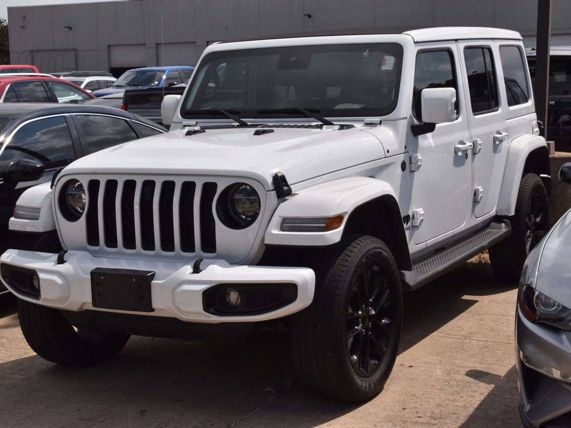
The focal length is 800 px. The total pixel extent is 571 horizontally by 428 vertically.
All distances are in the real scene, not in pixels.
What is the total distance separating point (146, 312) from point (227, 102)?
6.67 feet

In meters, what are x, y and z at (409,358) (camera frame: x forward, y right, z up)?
(4.85, 0.75, -0.87)

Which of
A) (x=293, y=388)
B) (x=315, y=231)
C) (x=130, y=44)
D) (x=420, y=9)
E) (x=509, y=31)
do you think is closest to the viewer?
(x=315, y=231)

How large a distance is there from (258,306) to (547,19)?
20.3 ft

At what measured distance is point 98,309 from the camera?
3910 millimetres

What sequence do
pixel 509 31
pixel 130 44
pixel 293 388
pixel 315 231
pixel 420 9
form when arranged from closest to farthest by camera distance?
1. pixel 315 231
2. pixel 293 388
3. pixel 509 31
4. pixel 420 9
5. pixel 130 44

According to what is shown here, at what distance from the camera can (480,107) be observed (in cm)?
592

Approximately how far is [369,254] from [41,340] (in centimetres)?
192

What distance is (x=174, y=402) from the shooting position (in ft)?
14.1

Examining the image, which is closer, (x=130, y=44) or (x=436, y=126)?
(x=436, y=126)

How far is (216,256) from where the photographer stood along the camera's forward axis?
12.6 feet

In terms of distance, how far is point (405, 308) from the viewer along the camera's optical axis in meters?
6.03

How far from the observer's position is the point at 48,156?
6.12 meters

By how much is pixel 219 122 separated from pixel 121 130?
1.78 metres

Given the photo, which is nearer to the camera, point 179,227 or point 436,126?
point 179,227

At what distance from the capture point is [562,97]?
30.8 feet

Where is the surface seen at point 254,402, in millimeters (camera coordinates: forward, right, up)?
(4265, -165, -1002)

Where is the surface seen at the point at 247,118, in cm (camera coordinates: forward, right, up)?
(519, -24, 62)

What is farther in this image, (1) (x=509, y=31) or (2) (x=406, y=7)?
(2) (x=406, y=7)

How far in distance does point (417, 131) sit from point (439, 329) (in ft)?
4.67

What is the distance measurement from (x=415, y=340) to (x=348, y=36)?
2.02 m

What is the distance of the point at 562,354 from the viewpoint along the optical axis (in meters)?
3.10

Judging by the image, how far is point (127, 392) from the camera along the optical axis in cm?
446
